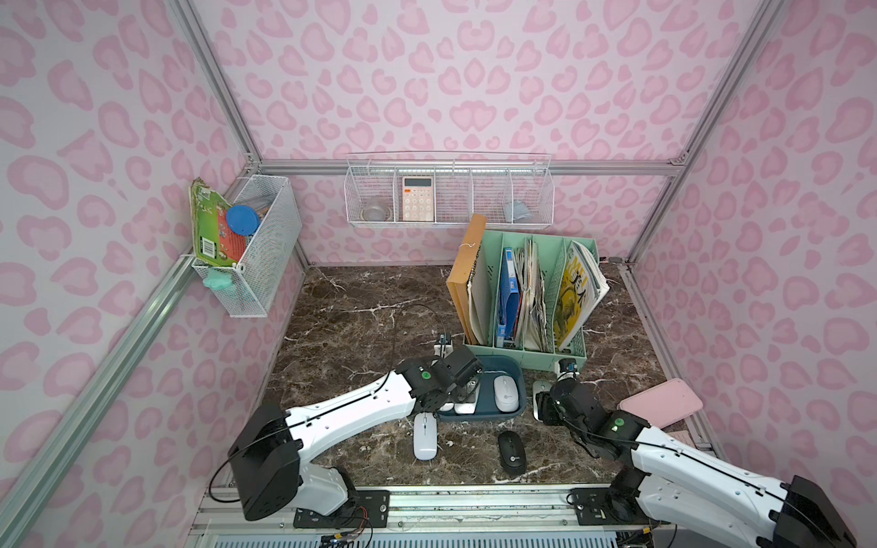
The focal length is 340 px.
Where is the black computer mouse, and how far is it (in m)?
(512, 455), 0.794 m
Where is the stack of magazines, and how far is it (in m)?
(535, 331), 0.866 m
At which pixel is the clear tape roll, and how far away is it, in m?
(371, 213), 0.986 m
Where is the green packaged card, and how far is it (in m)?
(215, 242), 0.705 m
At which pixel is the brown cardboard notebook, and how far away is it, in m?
(457, 286), 0.743 m
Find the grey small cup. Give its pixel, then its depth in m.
(520, 211), 1.022 m
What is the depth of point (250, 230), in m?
0.766
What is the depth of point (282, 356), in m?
1.002
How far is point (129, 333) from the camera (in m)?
0.583
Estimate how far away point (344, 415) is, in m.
0.469
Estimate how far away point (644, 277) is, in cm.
121.4
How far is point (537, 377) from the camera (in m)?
0.951
